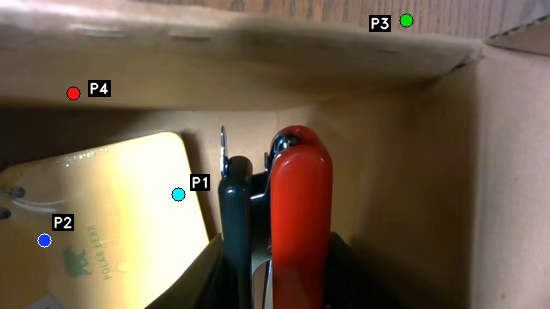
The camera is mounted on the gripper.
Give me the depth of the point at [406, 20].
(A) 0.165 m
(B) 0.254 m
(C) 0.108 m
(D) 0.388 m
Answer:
A
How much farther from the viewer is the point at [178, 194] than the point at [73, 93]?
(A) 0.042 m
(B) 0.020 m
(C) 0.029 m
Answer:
A
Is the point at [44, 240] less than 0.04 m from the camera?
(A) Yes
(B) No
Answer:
B
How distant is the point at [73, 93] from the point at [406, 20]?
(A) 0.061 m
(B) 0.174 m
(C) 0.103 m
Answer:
B
